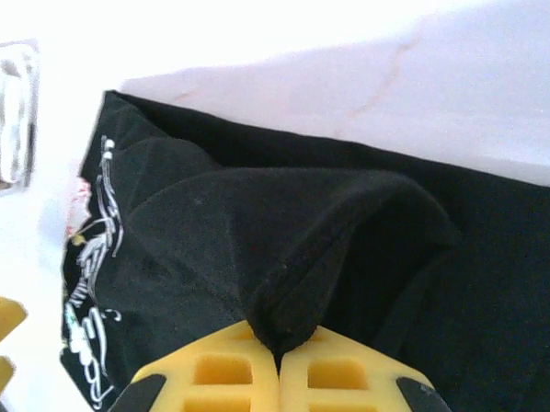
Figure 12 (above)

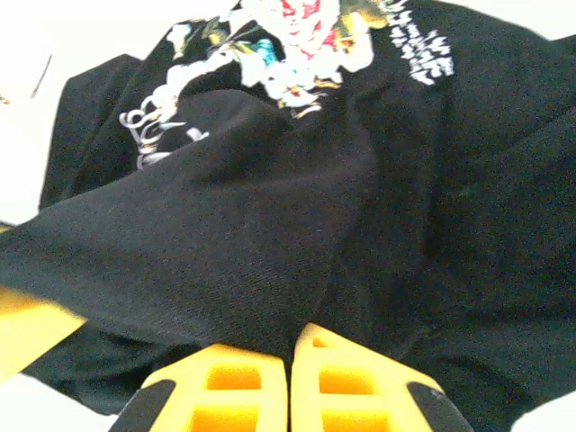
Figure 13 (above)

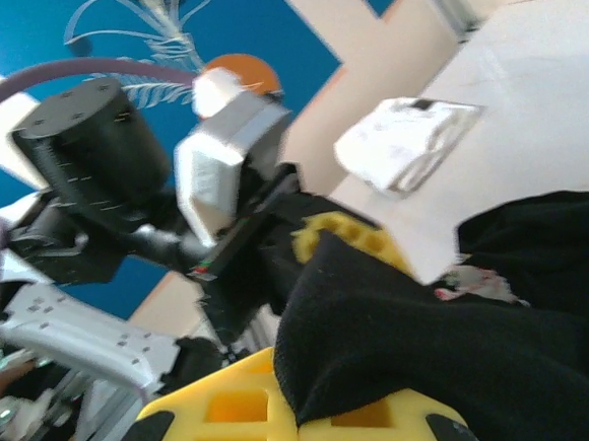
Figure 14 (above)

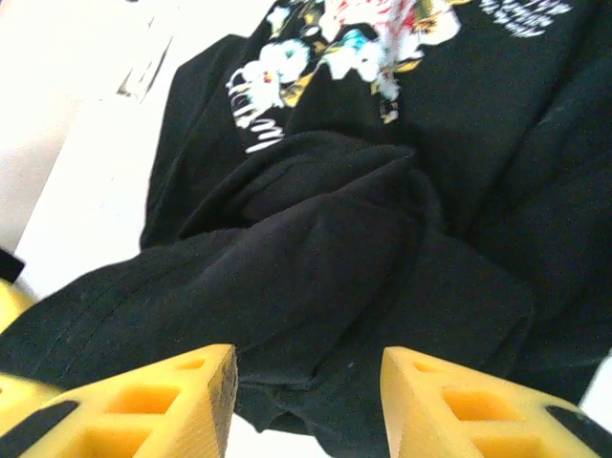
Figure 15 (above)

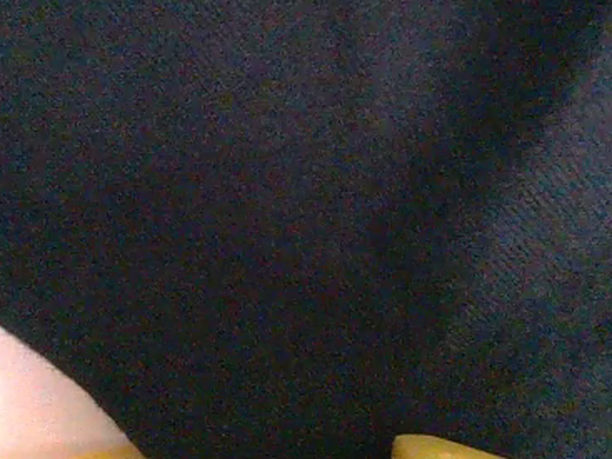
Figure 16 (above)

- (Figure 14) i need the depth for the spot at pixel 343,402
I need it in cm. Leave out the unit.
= 7.0
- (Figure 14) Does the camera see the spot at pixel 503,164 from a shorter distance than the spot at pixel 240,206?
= No
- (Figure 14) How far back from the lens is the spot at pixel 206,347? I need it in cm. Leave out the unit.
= 52.8
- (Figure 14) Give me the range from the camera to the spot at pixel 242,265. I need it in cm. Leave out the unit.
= 19.6
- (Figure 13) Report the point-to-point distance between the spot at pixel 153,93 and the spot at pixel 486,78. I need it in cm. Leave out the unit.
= 23.9
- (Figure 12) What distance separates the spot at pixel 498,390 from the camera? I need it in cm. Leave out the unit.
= 14.7
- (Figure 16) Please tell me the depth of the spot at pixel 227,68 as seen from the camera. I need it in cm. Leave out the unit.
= 8.1
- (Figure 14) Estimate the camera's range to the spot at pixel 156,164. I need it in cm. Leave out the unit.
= 22.8
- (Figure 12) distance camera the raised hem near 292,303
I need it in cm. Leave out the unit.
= 7.9
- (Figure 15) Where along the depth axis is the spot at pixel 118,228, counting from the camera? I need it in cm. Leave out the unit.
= 44.7
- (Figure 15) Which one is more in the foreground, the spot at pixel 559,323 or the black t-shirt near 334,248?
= black t-shirt near 334,248
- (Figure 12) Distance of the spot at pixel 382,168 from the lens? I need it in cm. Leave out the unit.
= 18.3
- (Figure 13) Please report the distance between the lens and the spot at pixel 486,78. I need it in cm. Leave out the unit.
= 22.1
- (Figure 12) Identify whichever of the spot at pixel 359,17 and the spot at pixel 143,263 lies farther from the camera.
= spot at pixel 143,263
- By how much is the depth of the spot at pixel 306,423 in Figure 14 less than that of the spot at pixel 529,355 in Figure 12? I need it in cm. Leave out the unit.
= 8.2
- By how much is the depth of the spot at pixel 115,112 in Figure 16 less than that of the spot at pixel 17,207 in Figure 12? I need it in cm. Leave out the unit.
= 37.9
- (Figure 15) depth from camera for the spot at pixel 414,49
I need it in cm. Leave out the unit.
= 25.5
